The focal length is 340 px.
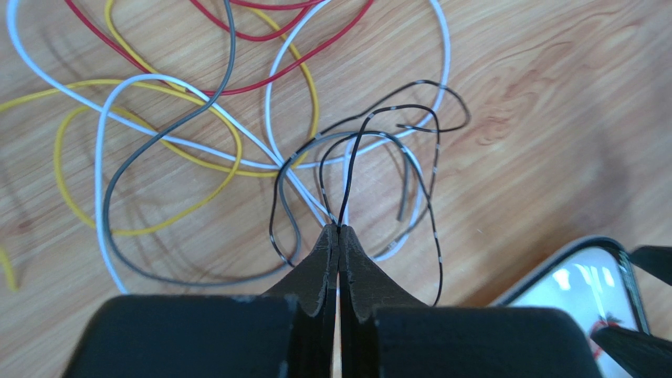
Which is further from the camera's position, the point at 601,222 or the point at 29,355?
the point at 601,222

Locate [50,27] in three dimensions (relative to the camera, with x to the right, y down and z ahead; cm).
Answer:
(-10.7, -6.1, 12.4)

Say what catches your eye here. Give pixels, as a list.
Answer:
- red cable (317,50)
- grey cable (230,71)
- yellow cable (239,146)
- white cable (101,150)
- black cable (347,169)
- cables (194,145)

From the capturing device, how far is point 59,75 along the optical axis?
0.419ft

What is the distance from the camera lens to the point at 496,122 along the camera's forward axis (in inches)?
7.57

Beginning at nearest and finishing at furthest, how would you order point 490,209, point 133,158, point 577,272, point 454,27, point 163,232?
point 133,158 < point 163,232 < point 454,27 < point 490,209 < point 577,272

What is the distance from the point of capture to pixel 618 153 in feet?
0.746

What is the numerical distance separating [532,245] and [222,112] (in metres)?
0.203

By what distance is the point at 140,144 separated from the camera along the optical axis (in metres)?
0.141

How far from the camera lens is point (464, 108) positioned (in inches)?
7.25

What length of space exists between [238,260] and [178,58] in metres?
0.093

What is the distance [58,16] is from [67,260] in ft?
0.313

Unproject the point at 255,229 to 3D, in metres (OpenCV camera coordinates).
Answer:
(-0.041, 0.018, 0.163)

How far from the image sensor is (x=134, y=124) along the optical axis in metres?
0.134

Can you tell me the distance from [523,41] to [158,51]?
7.21 inches

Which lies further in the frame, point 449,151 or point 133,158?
point 449,151

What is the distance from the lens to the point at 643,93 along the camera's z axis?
0.731 feet

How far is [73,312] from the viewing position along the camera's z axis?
0.147 m
